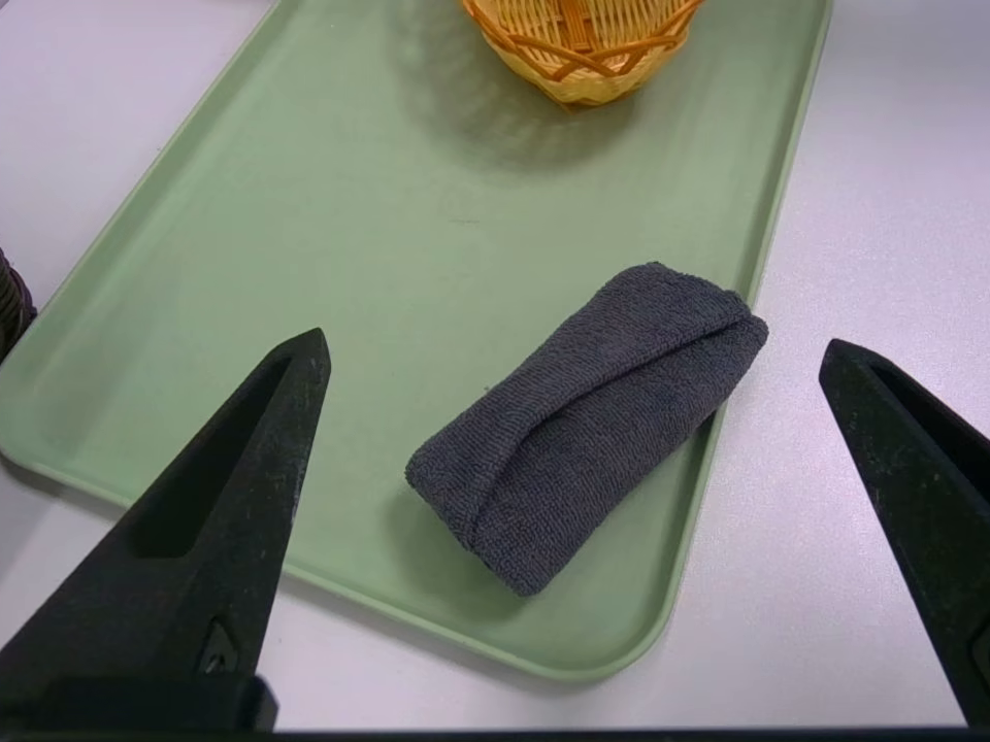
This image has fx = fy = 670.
The dark grey terry-cloth pouch is approximately 2.0 in in width.
End to end, the dark grey terry-cloth pouch spans about 4.6 in.
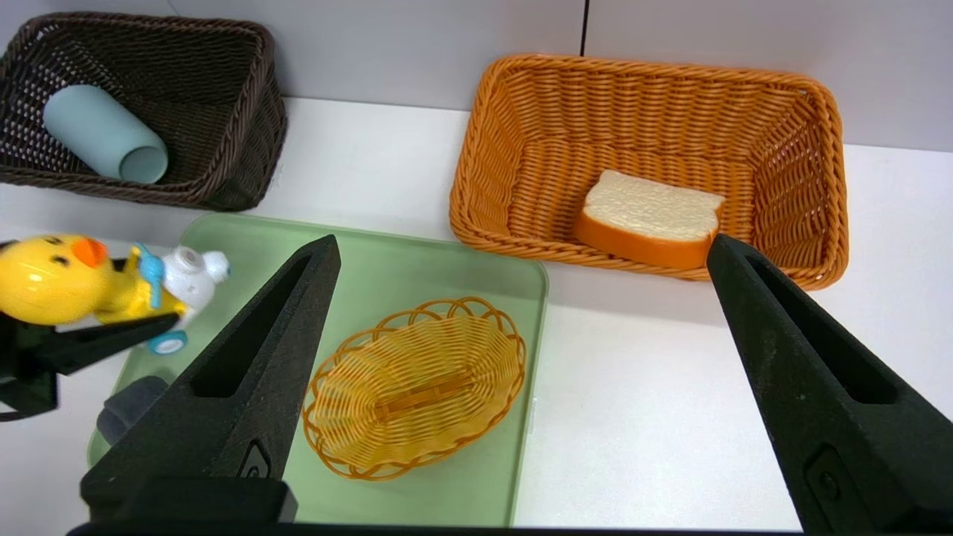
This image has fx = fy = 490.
The blue-grey cup is approximately 2.6 in in width.
End to end, the small round yellow wicker bowl spans about 7.2 in.
